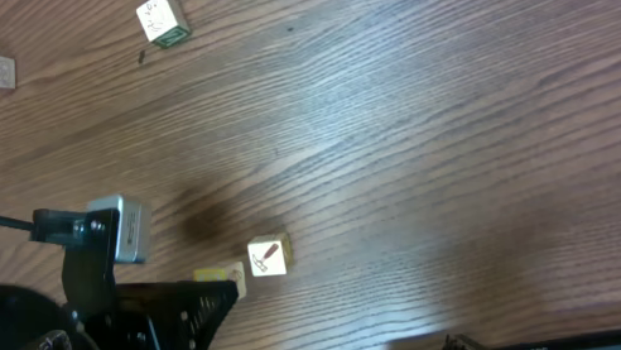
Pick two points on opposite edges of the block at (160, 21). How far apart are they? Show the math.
True span ≈ 3.5 cm
Opposite edges: (144, 29), (181, 12)
Span in the image = √((181 − 144)² + (29 − 12)²) = 41 px
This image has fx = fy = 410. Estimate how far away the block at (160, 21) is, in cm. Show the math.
Depth = focal length × true span / span in the image = 410 × 3.5 / 41 = 35.0 cm
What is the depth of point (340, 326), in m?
0.375
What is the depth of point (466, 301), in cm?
34.0
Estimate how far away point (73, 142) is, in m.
0.426
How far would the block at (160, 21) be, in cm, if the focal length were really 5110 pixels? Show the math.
Depth = focal length × true span / span in the image = 5110 × 3.5 / 41 = 436.2 cm
